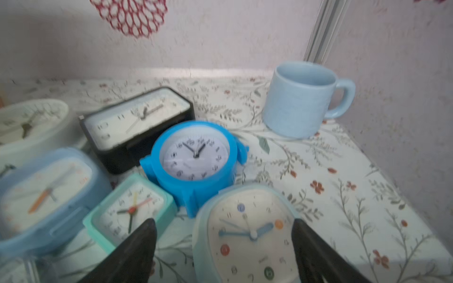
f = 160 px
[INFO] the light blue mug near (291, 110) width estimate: 0.135m
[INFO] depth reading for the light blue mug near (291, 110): 0.236m
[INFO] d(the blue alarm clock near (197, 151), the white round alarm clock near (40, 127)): 0.214m
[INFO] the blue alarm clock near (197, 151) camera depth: 0.209m
